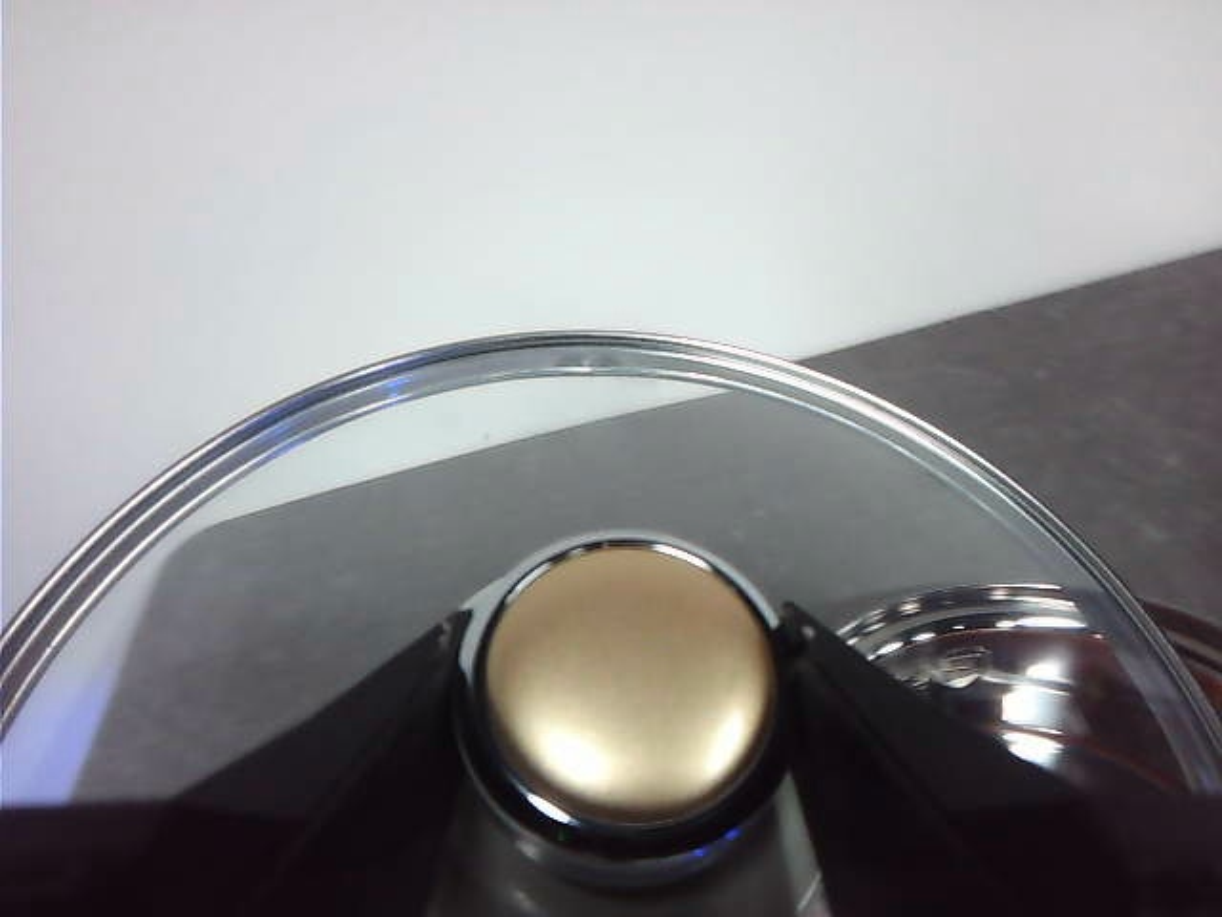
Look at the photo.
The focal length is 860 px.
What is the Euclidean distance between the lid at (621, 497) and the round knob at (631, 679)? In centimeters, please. It comes to 67.1 cm.
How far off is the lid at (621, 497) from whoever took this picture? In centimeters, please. 77.2 cm from the camera.
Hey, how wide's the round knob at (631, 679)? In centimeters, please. My estimate is 3.4 cm.
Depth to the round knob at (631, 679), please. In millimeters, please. The camera is 101 mm from the round knob at (631, 679).
